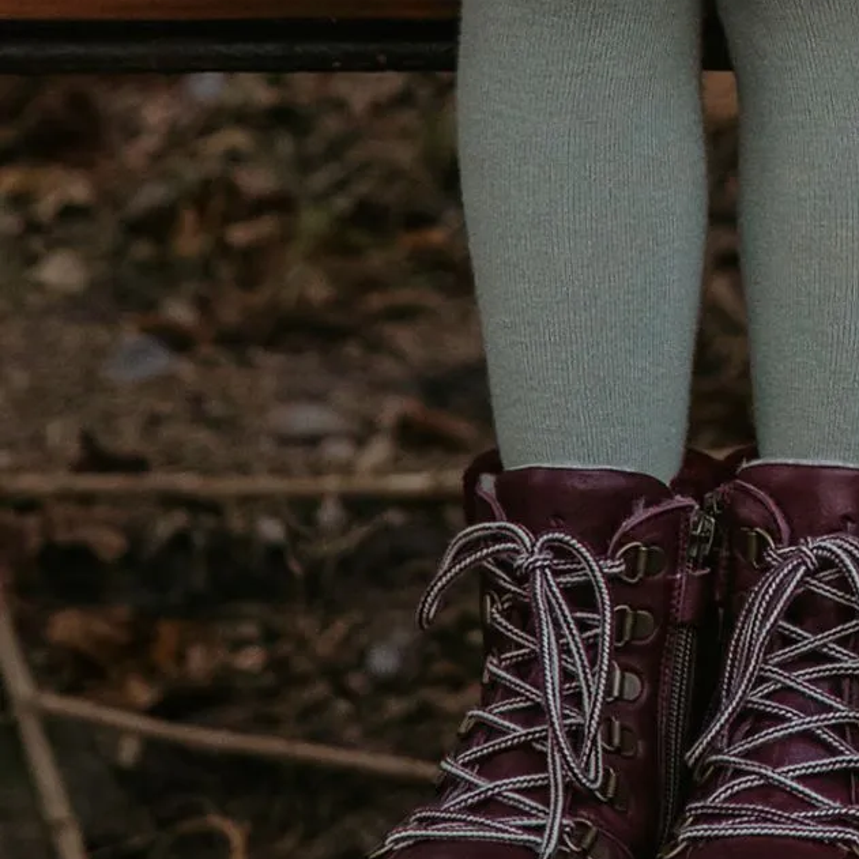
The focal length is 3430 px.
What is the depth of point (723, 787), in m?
0.90
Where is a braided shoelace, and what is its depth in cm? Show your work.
Position in the image: (825, 715)
Endpoints: (807, 839), (840, 534)
Size in the image = √((840 - 807)² + (839 - 534)²) = 307 px
True size ≈ 8.1 cm
Distance = focal length × true size / size in the image = 3430 × 8.1 / 307 = 90.5 cm
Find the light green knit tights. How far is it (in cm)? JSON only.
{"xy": [636, 113], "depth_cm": 93.2}
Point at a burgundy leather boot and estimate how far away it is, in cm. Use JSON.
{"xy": [542, 748], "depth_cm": 91.2}
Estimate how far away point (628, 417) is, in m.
0.94
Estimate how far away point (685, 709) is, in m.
0.95
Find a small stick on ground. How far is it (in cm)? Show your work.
Position in the image: (234, 741)
Endpoints: (33, 703), (436, 776)
Size in the image = √((436 - 33)² + (776 - 703)²) = 410 px
True size ≈ 15.4 cm
Distance = focal length × true size / size in the image = 3430 × 15.4 / 410 = 128.8 cm
